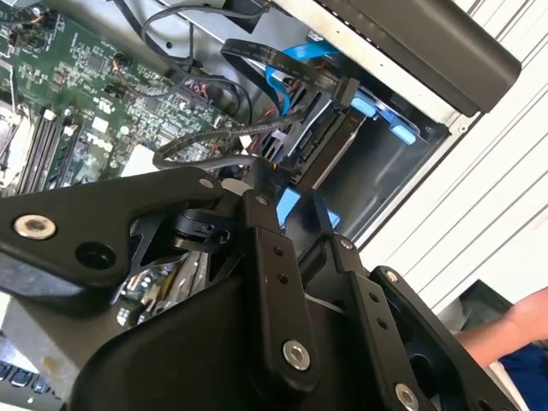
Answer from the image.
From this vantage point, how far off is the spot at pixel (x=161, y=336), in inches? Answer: approx. 2.5 in
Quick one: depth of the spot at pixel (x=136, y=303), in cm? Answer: approx. 42.7 cm
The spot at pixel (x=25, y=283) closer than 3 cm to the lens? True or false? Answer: false
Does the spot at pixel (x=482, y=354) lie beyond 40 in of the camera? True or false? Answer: false
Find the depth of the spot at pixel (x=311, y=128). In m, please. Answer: approx. 0.216 m
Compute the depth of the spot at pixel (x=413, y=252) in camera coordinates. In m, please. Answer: approx. 0.435 m
